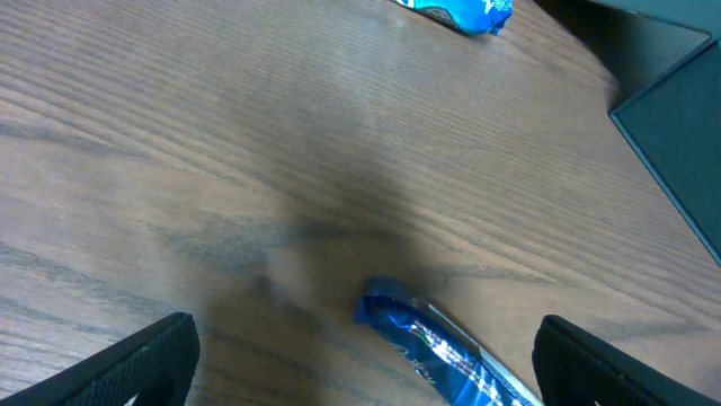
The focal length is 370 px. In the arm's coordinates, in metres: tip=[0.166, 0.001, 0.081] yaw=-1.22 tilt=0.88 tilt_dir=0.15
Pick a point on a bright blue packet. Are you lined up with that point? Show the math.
Bright blue packet: at (474, 16)
Spot straight below the gripper: (313, 344)
Offset right in the picture ≈ 0.104 m
Offset up in the picture ≈ 0.230 m
Picture right, in the arm's axes = (cos(yaw), sin(yaw)) = (cos(-1.22), sin(-1.22)) = (0.344, -0.939)
Picture up, in the arm's axes = (-sin(yaw), cos(yaw)) = (0.939, 0.344)
Move = offset right × picture right + offset up × picture up = 0.104 × (0.344, -0.939) + 0.230 × (0.939, 0.344) = (0.252, -0.019) m
New position = tip + move = (0.166, 0.001) + (0.252, -0.019) = (0.418, -0.018) m
Distance to move = √(0.252² + (-0.019)²) = 0.253 m
Lined up (within 0.02 m)? 0.253 ≥ 0.02, so no
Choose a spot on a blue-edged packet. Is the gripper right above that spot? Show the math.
Blue-edged packet: at (448, 360)
Spot straight below the gripper: (313, 344)
Offset right in the picture ≈ 0.062 m
Offset up in the picture ≈ -0.007 m
Picture right, in the arm's axes = (cos(yaw), sin(yaw)) = (cos(-1.22), sin(-1.22)) = (0.344, -0.939)
Picture up, in the arm's axes = (-sin(yaw), cos(yaw)) = (0.939, 0.344)
Move = offset right × picture right + offset up × picture up = 0.062 × (0.344, -0.939) + (-0.007) × (0.939, 0.344) = (0.015, -0.061) m
New position = tip + move = (0.166, 0.001) + (0.015, -0.061) = (0.181, -0.060) m
Distance to move = √(0.015² + (-0.061)²) = 0.063 m
Lined up (within 0.02 m)? 0.063 ≥ 0.02, so no
